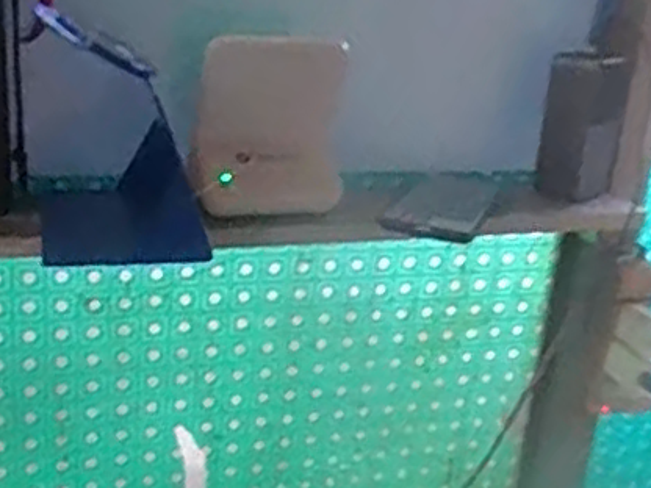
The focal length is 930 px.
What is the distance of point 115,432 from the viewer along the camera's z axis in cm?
88.4

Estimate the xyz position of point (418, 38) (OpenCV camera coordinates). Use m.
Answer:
(0.090, -0.198, 0.896)

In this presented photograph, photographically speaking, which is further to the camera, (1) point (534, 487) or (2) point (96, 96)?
(1) point (534, 487)

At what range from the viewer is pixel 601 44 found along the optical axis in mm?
864

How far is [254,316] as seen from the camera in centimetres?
89.5

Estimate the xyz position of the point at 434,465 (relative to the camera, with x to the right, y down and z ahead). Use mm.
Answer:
(120, 245, 1031)

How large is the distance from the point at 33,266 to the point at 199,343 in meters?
0.177

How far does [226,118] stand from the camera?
0.736m

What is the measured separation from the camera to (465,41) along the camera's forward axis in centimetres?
89.9

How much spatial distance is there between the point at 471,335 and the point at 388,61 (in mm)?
301

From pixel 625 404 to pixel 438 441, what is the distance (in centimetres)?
20.4

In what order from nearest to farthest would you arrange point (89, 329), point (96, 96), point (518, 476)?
1. point (96, 96)
2. point (89, 329)
3. point (518, 476)

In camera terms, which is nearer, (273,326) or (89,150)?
(89,150)

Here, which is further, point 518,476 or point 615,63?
point 518,476

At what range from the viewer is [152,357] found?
87.0 cm

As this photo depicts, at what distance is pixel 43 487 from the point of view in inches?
34.74

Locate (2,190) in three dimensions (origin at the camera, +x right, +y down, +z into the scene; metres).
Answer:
(-0.255, -0.043, 0.725)

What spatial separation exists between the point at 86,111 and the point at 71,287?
6.33 inches

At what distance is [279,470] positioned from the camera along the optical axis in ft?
3.186

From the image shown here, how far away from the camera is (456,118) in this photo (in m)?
0.937

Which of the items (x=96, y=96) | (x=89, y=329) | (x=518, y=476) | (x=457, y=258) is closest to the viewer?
(x=96, y=96)

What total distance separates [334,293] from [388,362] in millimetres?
108

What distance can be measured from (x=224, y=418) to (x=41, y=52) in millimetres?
403
